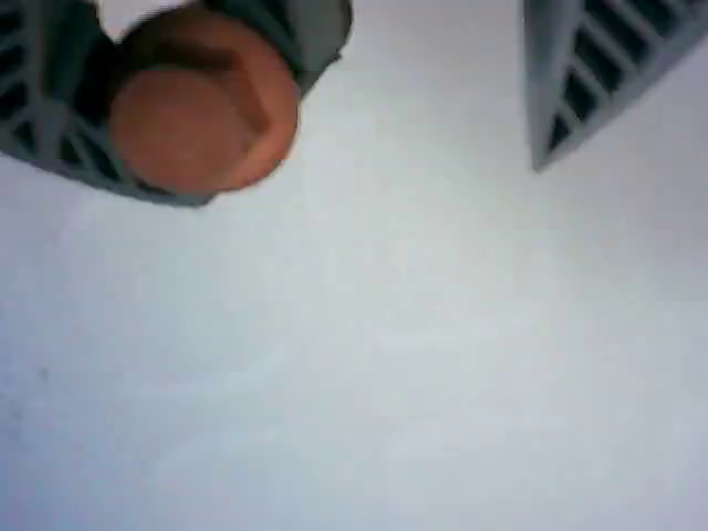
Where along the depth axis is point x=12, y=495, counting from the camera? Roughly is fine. Estimated at 19 centimetres.
